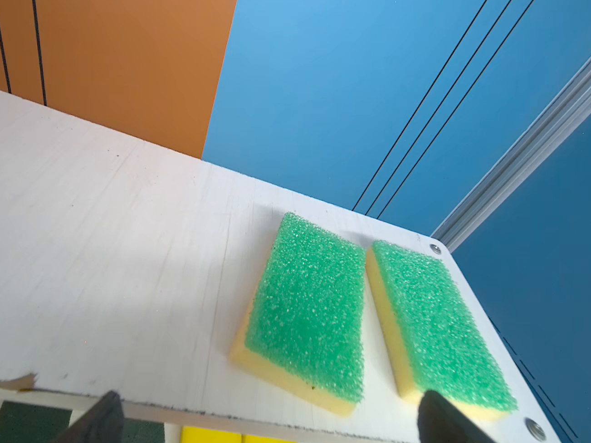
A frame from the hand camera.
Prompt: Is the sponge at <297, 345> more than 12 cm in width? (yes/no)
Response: No

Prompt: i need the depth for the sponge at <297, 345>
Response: The depth is 15.5 cm.

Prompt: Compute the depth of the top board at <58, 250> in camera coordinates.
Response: Roughly 16.6 cm from the viewpoint.

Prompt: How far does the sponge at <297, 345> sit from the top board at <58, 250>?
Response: Estimated: 13.7 cm.

